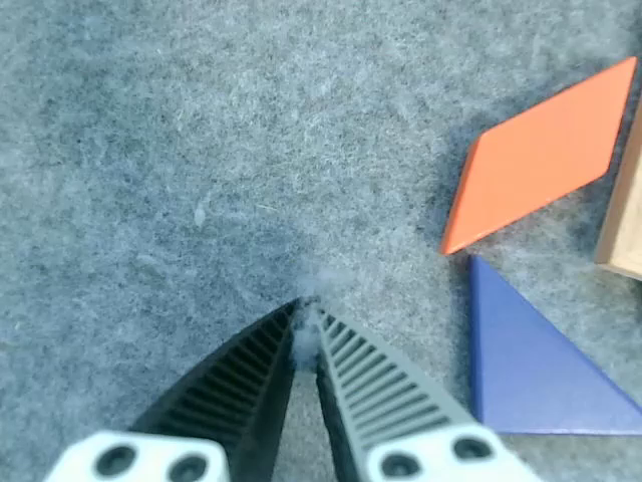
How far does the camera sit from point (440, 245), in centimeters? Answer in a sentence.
In this image, the depth of point (440, 245) is roughly 13.1 centimeters.
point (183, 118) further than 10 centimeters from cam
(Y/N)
Y.
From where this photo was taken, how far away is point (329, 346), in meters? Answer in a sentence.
Seen from the camera, point (329, 346) lies at a depth of 0.107 meters.
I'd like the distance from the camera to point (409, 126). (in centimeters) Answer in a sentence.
The distance between the lens and point (409, 126) is 13.4 centimeters.
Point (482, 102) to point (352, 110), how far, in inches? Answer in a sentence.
The Euclidean distance from point (482, 102) to point (352, 110) measures 1.5 inches.
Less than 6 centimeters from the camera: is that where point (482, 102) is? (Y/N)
N.
